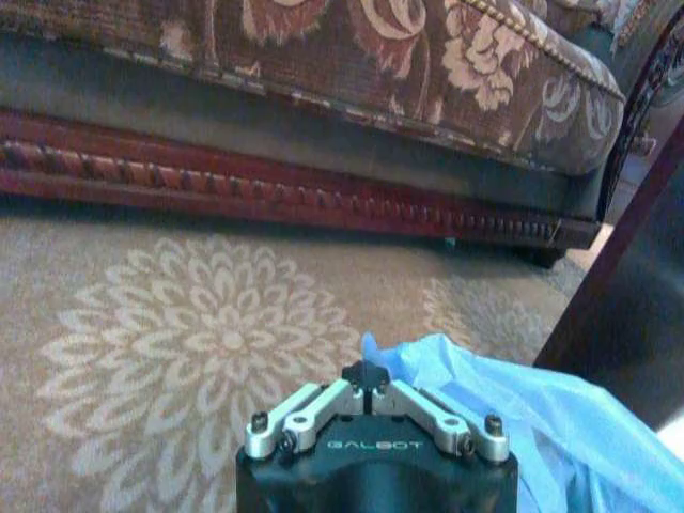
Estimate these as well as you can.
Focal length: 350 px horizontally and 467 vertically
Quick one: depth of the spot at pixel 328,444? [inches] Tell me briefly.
Close to 5.0 in.

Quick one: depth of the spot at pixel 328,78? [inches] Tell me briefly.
Close to 19.5 in.

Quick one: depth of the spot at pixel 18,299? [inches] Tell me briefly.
Close to 17.9 in.

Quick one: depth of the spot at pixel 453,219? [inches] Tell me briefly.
Close to 34.0 in.

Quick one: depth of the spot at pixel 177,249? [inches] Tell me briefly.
Close to 24.5 in.

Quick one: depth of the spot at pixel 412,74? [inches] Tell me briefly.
Close to 21.5 in.

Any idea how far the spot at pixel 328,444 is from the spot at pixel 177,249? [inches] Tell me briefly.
roughly 22.9 in

